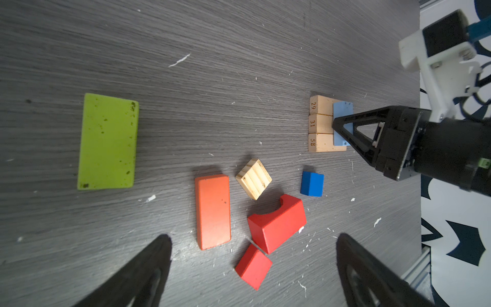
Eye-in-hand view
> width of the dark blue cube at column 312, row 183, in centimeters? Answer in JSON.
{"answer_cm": 3.2}
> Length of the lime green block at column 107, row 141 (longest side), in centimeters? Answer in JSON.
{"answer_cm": 6.0}
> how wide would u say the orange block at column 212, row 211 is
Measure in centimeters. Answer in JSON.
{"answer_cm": 3.1}
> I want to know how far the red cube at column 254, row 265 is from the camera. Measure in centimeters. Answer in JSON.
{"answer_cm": 18.1}
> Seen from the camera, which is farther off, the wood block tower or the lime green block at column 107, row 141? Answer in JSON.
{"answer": "wood block tower"}
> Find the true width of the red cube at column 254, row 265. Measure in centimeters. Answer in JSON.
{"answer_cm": 3.2}
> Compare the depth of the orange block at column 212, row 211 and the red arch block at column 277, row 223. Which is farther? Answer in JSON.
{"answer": "red arch block"}
